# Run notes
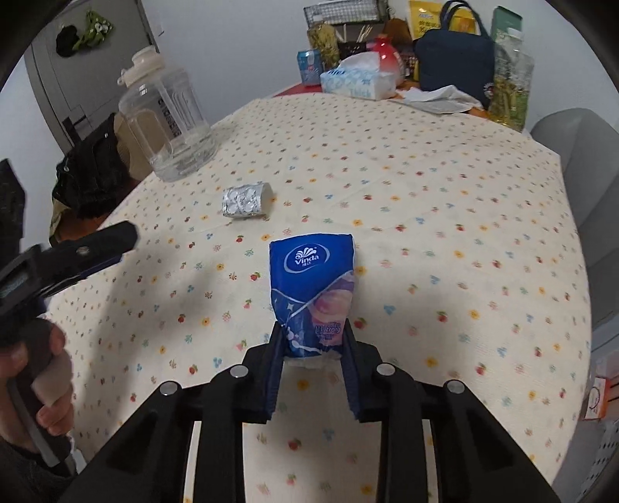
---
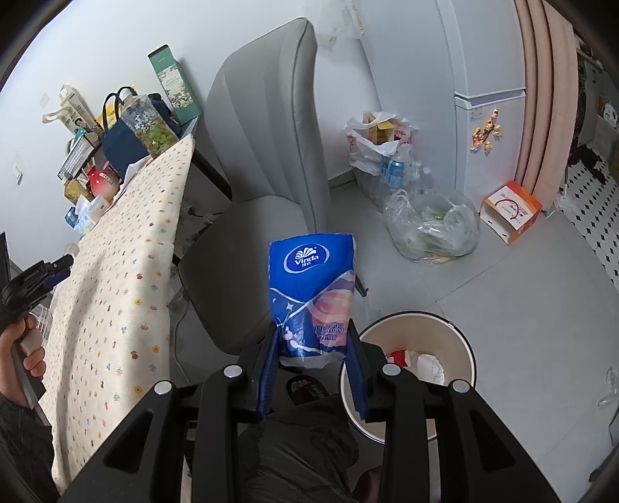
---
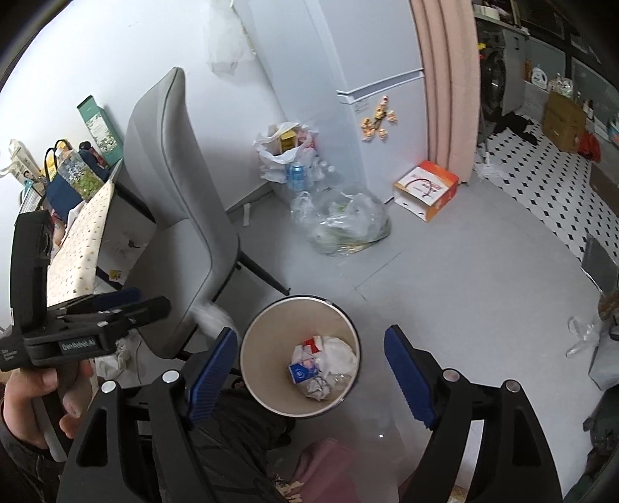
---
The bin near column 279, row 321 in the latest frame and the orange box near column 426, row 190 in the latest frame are 82.7 cm apart.
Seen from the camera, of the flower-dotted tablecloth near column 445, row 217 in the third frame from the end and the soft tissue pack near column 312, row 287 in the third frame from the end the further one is the flower-dotted tablecloth.
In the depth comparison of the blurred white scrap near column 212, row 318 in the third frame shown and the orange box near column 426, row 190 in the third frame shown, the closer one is the blurred white scrap.
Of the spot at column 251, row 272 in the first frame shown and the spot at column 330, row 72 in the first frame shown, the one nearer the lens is the spot at column 251, row 272 in the first frame shown.
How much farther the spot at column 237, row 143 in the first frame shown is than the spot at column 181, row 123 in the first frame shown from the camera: 8.3 cm.
